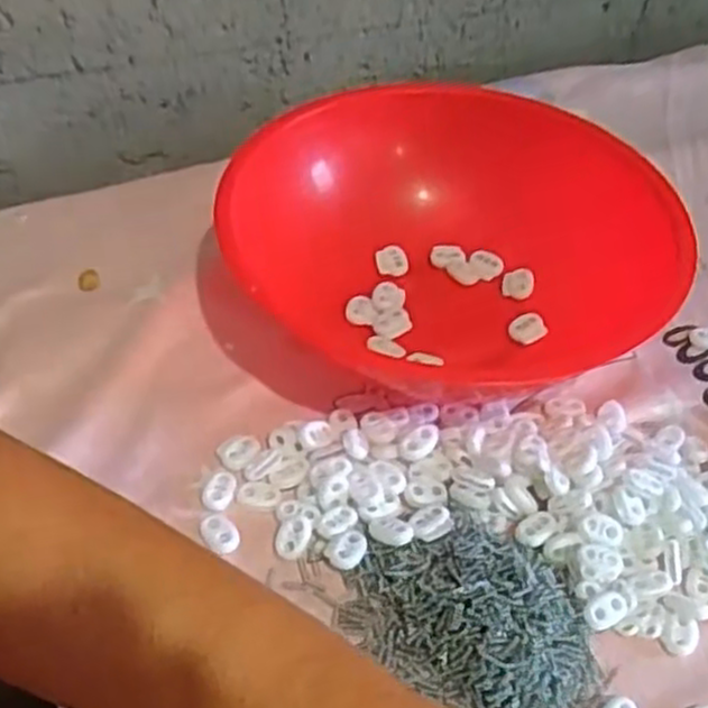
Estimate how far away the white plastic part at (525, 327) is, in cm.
50.8
